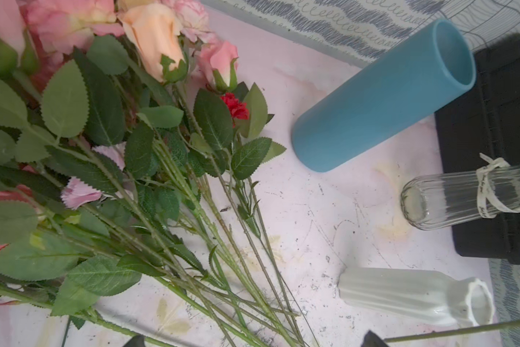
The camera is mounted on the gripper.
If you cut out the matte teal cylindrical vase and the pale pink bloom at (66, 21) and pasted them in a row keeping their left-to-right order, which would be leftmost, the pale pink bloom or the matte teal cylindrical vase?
the pale pink bloom
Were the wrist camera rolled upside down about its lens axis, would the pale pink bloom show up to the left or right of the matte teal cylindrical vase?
right
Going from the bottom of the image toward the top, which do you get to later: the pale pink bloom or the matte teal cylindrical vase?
the pale pink bloom
